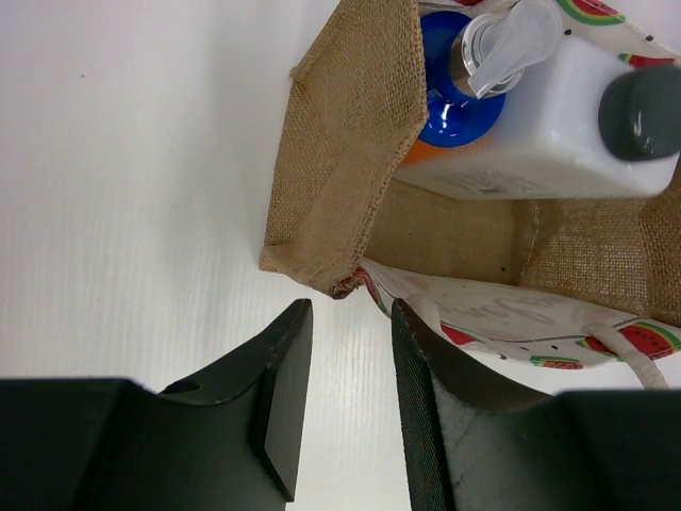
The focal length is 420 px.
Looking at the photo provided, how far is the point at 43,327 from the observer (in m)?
0.25

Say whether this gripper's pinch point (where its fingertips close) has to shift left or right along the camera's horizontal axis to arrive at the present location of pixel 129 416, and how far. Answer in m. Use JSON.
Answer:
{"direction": "left", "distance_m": 0.020}

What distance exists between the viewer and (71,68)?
24.6cm

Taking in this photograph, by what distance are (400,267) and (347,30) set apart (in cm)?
17.2

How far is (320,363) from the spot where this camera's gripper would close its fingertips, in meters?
0.16

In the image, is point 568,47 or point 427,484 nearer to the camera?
point 427,484

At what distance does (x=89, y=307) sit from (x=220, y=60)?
178 mm

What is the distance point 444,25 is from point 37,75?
0.23 metres

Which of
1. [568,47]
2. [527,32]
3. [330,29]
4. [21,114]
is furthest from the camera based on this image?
[21,114]

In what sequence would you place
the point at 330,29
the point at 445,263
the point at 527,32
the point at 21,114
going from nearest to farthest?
the point at 527,32, the point at 330,29, the point at 21,114, the point at 445,263

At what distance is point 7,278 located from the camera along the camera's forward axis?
9.43 inches

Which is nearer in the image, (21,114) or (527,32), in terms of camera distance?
(527,32)

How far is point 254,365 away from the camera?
0.286 feet

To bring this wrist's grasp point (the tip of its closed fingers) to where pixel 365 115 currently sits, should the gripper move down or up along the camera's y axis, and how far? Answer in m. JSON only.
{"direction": "up", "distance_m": 0.080}

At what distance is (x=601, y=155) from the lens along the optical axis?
0.17 metres

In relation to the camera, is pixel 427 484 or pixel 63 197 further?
pixel 63 197

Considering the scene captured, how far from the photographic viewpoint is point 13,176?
0.24 metres

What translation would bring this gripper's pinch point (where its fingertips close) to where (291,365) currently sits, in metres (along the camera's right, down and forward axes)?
(-0.014, 0.006, -0.052)

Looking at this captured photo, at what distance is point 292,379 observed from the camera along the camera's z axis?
0.326 feet

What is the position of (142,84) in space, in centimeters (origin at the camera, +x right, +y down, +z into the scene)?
(-12.8, -10.7, 25.8)

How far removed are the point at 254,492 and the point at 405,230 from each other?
0.834 ft

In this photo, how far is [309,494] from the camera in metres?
0.30

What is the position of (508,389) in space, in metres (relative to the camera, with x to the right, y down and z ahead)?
(0.028, 0.023, 0.071)

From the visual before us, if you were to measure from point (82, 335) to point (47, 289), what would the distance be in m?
0.03

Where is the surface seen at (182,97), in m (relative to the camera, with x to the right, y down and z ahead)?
(-0.105, -0.102, 0.266)

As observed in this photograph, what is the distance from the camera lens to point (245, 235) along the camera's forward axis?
28.1cm
